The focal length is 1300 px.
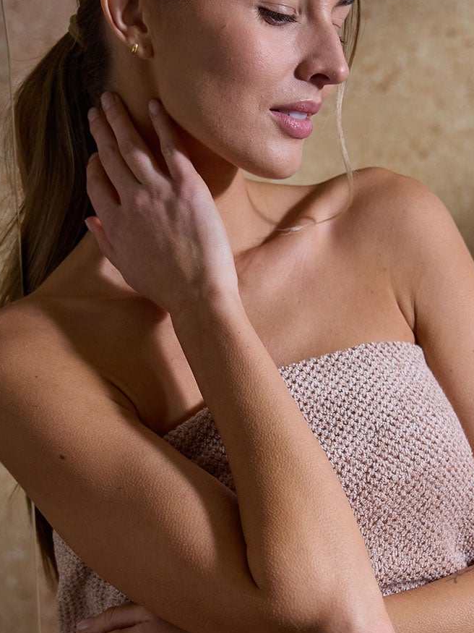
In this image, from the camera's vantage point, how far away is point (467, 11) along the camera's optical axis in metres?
1.81

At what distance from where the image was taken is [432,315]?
103cm

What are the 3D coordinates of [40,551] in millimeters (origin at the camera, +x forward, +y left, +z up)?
(1288, 198, -236)

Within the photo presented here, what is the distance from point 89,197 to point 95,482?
0.89ft

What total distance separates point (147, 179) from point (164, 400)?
17cm

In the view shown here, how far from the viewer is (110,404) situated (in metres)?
0.91

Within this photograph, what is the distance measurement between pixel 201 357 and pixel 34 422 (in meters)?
0.13

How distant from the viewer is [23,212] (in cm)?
116

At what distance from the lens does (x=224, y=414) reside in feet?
2.87

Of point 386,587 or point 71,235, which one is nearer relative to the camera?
point 386,587

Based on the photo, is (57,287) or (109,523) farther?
(57,287)

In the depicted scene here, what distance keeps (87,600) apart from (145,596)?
0.16m

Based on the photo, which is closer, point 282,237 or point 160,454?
point 160,454

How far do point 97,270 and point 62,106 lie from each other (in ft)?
0.52

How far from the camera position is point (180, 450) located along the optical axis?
97 cm

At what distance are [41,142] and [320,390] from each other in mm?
349

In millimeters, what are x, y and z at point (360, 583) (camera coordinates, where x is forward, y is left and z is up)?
(841, -81, -175)

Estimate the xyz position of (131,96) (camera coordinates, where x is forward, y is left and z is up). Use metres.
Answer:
(1.05, 0.08, 0.17)

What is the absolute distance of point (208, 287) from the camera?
35.7 inches

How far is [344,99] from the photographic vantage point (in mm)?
1791

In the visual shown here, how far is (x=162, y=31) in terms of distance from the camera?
100 centimetres
